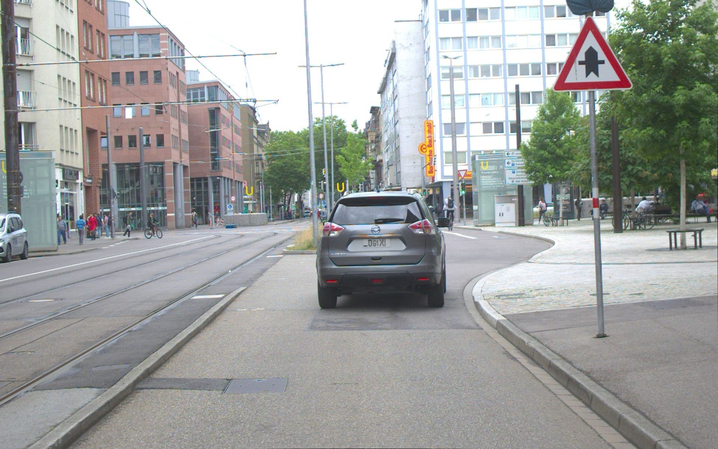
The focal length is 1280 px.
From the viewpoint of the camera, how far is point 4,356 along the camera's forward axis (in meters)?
13.2

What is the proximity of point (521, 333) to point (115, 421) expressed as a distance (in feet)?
20.5

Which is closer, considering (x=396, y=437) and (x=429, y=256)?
(x=396, y=437)

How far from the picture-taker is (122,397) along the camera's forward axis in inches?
388

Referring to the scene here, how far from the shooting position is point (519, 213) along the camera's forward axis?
74.3 meters

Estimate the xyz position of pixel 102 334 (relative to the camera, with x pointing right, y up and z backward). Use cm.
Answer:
(-305, -136, -1536)

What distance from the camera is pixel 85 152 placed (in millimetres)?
79443

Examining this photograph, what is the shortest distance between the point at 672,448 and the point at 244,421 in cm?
307

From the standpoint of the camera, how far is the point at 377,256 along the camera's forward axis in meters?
17.3

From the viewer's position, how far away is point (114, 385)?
34.5 feet

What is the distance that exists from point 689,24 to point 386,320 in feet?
59.8

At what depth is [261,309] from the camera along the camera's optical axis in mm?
18841

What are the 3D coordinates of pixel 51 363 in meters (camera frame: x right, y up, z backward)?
(-2.97, -1.39, -12.43)

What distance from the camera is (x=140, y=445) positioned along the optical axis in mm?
8226

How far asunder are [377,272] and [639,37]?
1710 centimetres

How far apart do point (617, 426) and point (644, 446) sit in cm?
86

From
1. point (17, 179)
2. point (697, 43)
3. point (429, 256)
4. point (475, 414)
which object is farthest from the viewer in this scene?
point (17, 179)

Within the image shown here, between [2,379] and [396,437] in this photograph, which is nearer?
[396,437]

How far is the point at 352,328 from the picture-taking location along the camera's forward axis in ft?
52.1

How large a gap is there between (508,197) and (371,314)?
60.0m

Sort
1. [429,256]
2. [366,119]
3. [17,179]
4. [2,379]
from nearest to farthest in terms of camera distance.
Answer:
[2,379], [429,256], [17,179], [366,119]

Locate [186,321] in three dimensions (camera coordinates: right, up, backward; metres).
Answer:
(-2.20, -1.30, -16.60)

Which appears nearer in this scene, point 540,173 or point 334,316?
point 334,316
